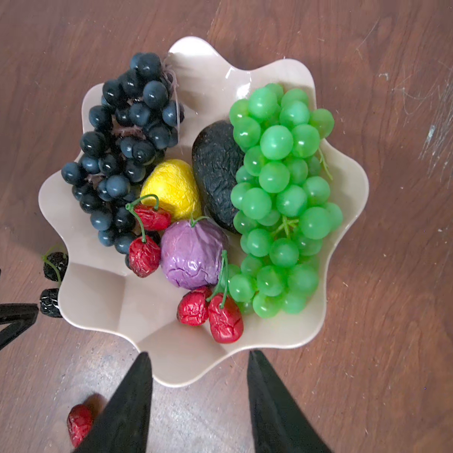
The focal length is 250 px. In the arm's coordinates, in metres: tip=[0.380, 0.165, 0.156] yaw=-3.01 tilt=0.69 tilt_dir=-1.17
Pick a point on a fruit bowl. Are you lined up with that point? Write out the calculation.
Fruit bowl: pixel (104, 298)
Going straight down, the gripper lands at: (225, 324)
Gap right in the image ~ -0.104 m
Gap up in the image ~ 0.013 m
Image right, in the arm's axes = (cos(yaw), sin(yaw)) = (cos(-3.01), sin(-3.01)) = (-0.991, -0.131)
Image up, in the arm's axes = (-sin(yaw), cos(yaw)) = (0.131, -0.991)
Move = gap right * image right + gap up * image up = -0.104 * (-0.991, -0.131) + 0.013 * (0.131, -0.991) = (0.105, 0.001) m
Target = tip + move = (0.380, 0.165) + (0.105, 0.001) = (0.485, 0.166) m
Distance to move = sqrt(0.105**2 + 0.001**2) = 0.105 m
Lined up (within 0.02 m)? 0.105 >= 0.02, so no
